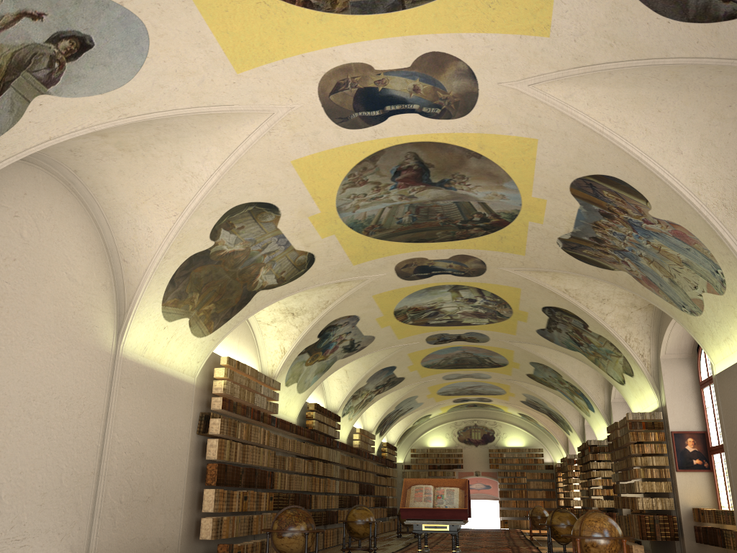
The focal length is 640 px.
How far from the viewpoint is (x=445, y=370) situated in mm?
30163

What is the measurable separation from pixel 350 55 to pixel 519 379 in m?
23.8

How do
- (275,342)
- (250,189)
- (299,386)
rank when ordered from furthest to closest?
(299,386), (275,342), (250,189)

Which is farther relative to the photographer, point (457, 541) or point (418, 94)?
point (457, 541)

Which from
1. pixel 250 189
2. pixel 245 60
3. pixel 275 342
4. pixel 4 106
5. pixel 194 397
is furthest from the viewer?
pixel 275 342

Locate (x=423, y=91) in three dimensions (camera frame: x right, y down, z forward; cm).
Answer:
(84, -302, 974)

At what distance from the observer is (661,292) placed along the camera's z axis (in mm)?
13076

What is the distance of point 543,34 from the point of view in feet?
26.7

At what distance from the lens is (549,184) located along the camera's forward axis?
11.7m

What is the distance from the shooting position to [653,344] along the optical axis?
17141mm

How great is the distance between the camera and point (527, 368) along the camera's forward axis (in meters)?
27.2

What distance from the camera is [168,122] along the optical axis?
953 cm

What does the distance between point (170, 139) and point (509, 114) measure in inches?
211

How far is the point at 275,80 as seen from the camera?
923cm

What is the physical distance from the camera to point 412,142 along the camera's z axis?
36.6ft

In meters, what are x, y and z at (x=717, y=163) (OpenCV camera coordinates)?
(5.21, -1.88, 9.53)

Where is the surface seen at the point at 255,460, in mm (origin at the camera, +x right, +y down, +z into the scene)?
(-2938, 4464, 16647)

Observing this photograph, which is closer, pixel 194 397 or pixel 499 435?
pixel 194 397

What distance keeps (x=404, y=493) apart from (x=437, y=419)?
3137cm

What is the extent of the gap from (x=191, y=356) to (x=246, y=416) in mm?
2700

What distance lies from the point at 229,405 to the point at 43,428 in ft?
18.7

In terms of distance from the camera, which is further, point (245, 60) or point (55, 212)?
point (55, 212)

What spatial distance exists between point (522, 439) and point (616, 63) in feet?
119
